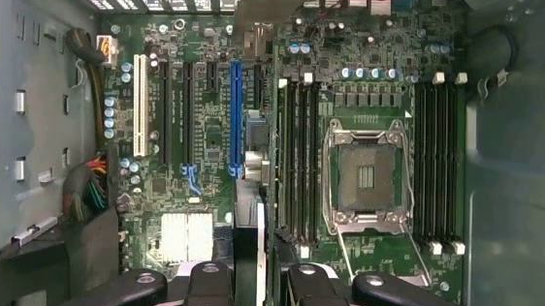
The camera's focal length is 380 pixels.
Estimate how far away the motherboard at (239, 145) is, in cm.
33.7
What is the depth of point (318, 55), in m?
0.337
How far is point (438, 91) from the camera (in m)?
0.335
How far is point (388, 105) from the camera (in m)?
0.336
